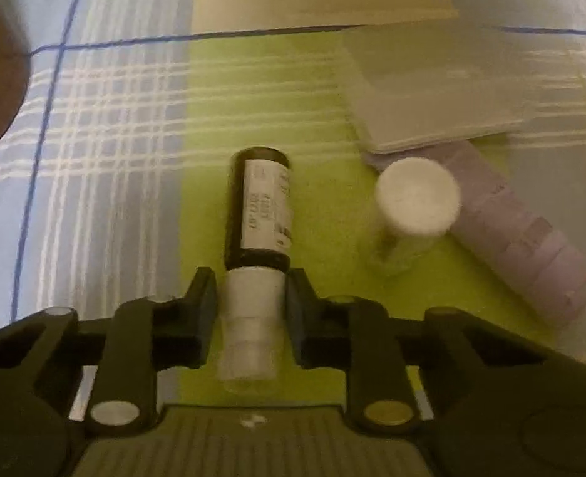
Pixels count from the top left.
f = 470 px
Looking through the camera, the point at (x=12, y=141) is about 8 inches away.
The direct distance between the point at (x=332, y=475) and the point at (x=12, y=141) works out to 8 inches.
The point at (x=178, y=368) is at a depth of 6 inches.
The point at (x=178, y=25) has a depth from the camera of 9 inches.
